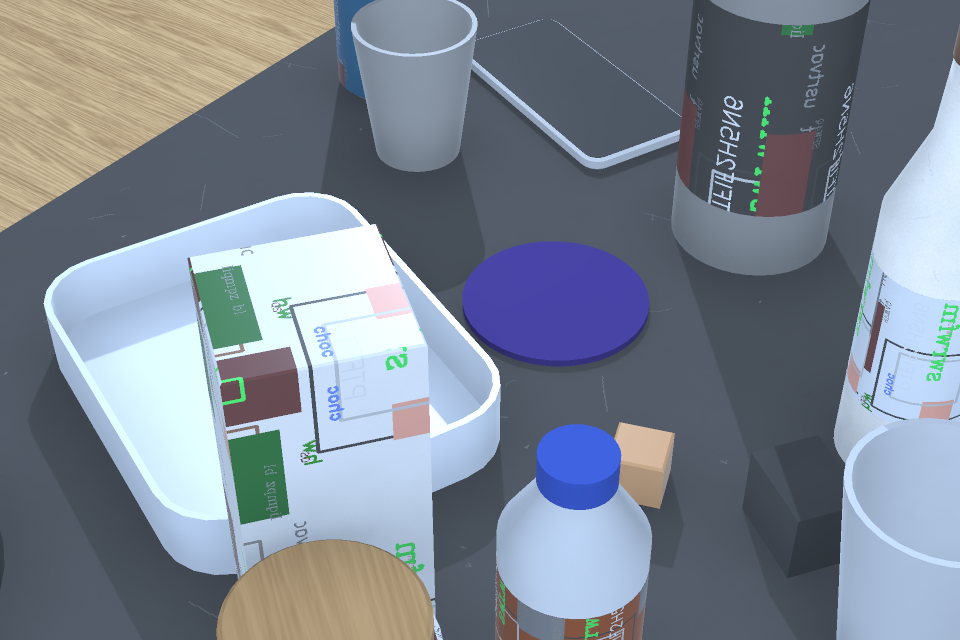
How far is the coaster near (x=555, y=303) from me, looking through this camera?
Around 81.8 centimeters.

What's the camera depth reading for the point at (x=547, y=539)?
Around 54.9 centimeters.

The point at (x=129, y=373) is how far from the camera?
Around 77.8 centimeters.

Is the box near (x=318, y=396) nearer to the point the photo was taken from than the phone near (x=574, y=94)? Write 1 for yes and 0 for no.
1

what is distance of the point at (x=61, y=189) to the camera
Around 213.0 centimeters.

i need the depth for the bottle near (x=573, y=546)
Around 54.7 centimeters.

closer one? the point at (x=673, y=124) / the point at (x=158, y=404)
The point at (x=158, y=404).

